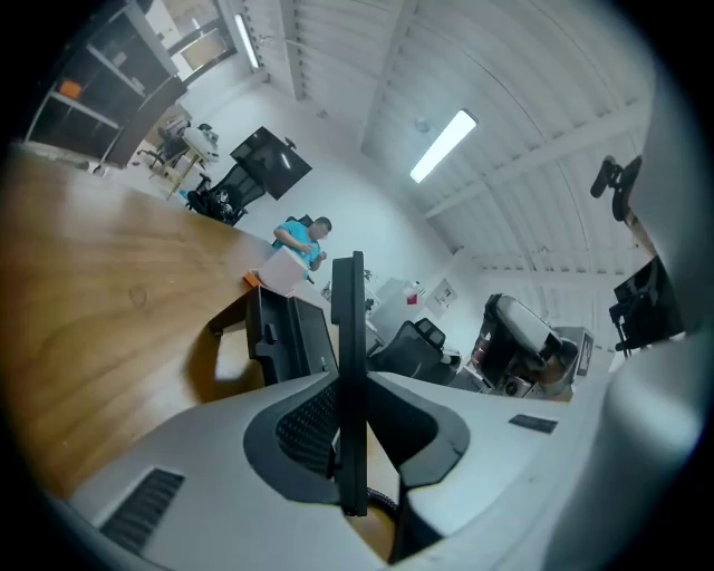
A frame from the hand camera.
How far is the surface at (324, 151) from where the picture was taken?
About 2.37 m.
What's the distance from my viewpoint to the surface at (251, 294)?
About 0.14 m.
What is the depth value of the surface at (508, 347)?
About 0.15 m.
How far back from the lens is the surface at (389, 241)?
About 2.63 m.
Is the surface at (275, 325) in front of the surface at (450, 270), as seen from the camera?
Yes.
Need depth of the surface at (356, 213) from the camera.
About 2.52 m.
